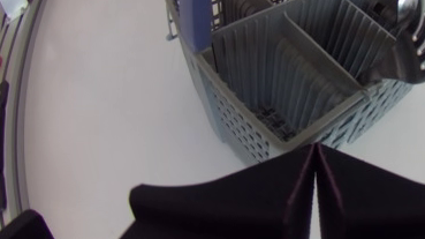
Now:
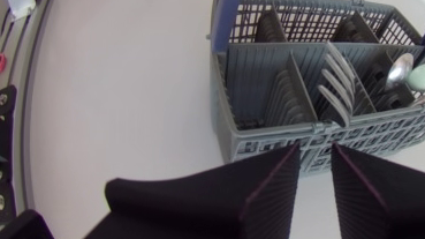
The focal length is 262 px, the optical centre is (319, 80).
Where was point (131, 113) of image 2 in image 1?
[116, 89]
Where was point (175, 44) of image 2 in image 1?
[162, 15]
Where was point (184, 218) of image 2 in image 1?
on the gripper
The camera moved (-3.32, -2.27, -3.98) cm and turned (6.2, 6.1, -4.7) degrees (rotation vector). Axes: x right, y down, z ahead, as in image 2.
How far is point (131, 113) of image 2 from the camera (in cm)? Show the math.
Match in image 1: (116, 89)
Lens distortion: too large to triangulate
Depth by eye ≈ 23.3 cm
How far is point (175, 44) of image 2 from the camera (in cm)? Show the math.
Match in image 1: (162, 15)
Lens distortion: too large to triangulate
Depth by eye ≈ 31.7 cm
